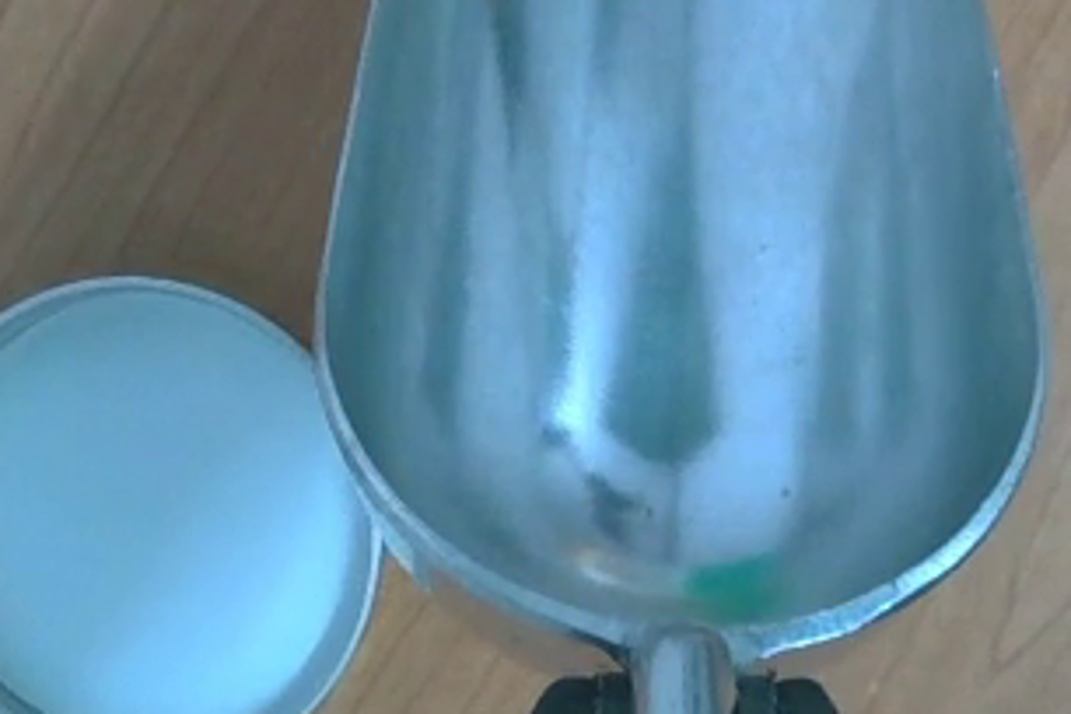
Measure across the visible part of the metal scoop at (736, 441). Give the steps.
Real size ≈ 5.7 cm
Edges: (341, 441), (1034, 441)
Size in the image = 1034 - 341 = 693 px
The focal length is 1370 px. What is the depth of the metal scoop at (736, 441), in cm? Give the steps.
Distance from the camera = focal length * real size / size in the image = 1370 * 5.7 / 693 = 11.3 cm
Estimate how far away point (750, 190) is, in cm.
12.7
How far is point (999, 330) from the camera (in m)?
0.120
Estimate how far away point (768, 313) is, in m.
0.122
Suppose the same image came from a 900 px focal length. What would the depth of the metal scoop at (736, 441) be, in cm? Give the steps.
Distance from the camera = focal length * real size / size in the image = 900 * 5.7 / 693 = 7.4 cm
